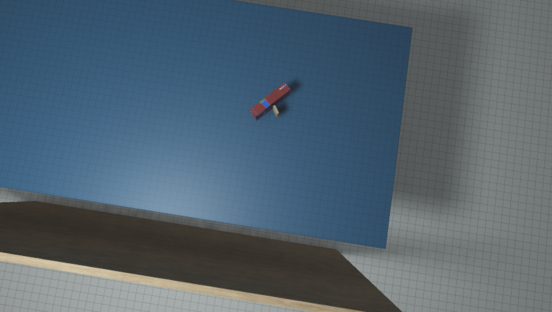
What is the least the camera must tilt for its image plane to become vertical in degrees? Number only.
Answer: 84
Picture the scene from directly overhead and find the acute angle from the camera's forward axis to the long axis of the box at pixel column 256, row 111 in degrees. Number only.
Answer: 49
